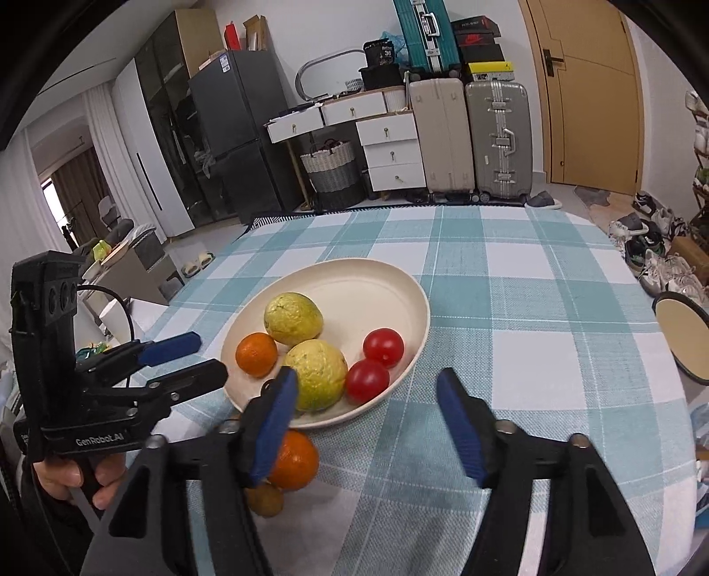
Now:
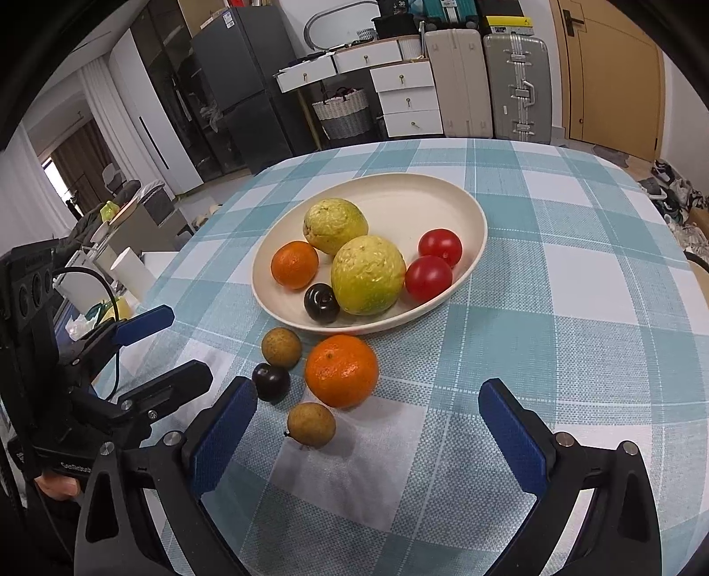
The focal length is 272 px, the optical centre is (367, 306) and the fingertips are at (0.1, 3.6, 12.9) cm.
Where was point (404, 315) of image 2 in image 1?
[341, 417]
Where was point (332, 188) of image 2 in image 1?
[298, 271]
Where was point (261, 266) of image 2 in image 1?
[228, 351]
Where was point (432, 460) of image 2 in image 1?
[362, 536]
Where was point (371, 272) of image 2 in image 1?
[311, 379]
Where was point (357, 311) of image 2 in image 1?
[302, 409]
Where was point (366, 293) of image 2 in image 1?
[307, 397]
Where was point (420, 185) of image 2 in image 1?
[375, 272]
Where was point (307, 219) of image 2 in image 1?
[265, 314]
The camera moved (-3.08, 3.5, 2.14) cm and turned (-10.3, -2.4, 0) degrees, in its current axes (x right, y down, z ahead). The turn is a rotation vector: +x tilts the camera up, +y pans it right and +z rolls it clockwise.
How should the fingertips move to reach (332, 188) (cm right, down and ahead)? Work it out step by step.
In image 1: (298, 271)
Lens distortion: too large to triangulate
Depth by eye: about 27.6 cm
Right of the camera: about -3.8 cm
Down from the camera: about -12.9 cm
From the fingertips = (right, down, depth) - fingertips = (-3.8, -12.9, 27.6) - (0.1, 3.6, 12.9) = (-3.9, -16.5, 14.7) cm
Between the fingers? no
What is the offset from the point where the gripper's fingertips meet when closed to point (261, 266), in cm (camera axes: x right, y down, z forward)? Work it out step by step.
In image 1: (228, 351)
Lens distortion: too large to triangulate
Depth by eye: about 22.6 cm
Right of the camera: about -9.3 cm
Down from the camera: about -3.6 cm
From the fingertips = (right, down, depth) - fingertips = (-9.3, -3.6, 22.6) - (0.1, 3.6, 12.9) = (-9.4, -7.2, 9.7) cm
Between the fingers? no
